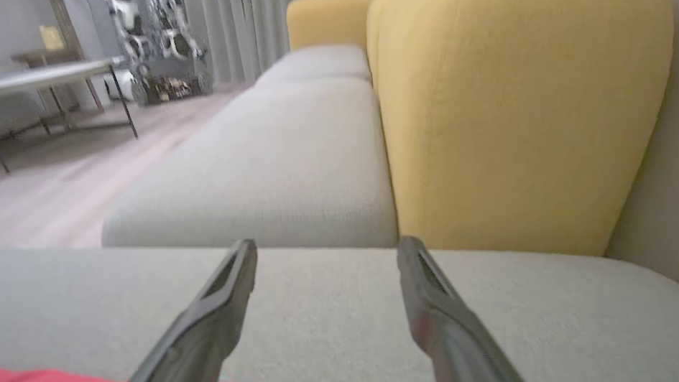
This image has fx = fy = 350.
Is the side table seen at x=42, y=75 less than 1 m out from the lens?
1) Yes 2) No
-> 2)
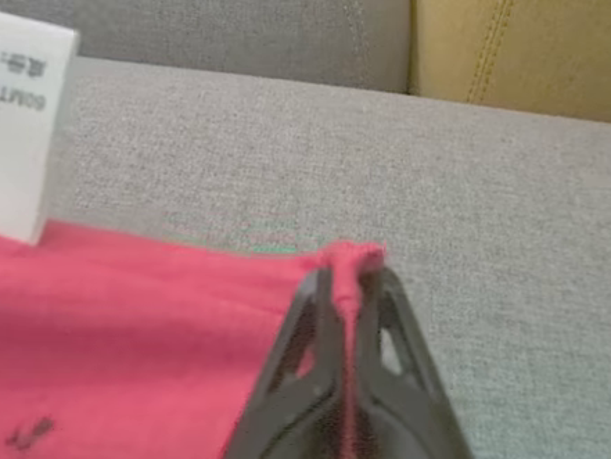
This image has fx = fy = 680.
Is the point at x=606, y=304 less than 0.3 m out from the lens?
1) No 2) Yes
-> 2)
